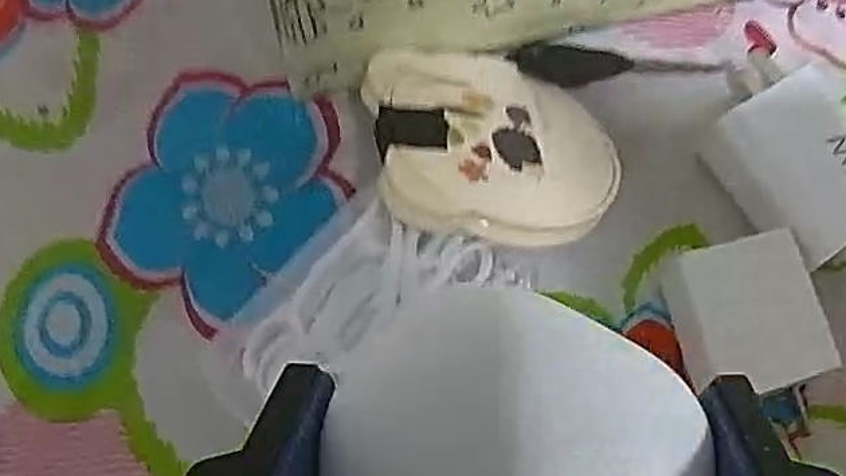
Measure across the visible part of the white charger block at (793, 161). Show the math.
Physical size ~ 5.8 cm
Endpoints: (754, 91), (845, 255)
Size in pixels = sqrt((845 - 754)**2 + (255 - 91)**2) = 188 px
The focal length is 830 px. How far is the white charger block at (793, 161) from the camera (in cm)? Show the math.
Depth = focal length * physical size / size in pixels = 830 * 5.8 / 188 = 25.6 cm
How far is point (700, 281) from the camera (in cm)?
22.6
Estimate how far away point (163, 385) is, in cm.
22.0
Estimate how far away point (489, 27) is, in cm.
25.4
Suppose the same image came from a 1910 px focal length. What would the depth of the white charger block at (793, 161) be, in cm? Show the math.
Depth = focal length * physical size / size in pixels = 1910 * 5.8 / 188 = 58.9 cm
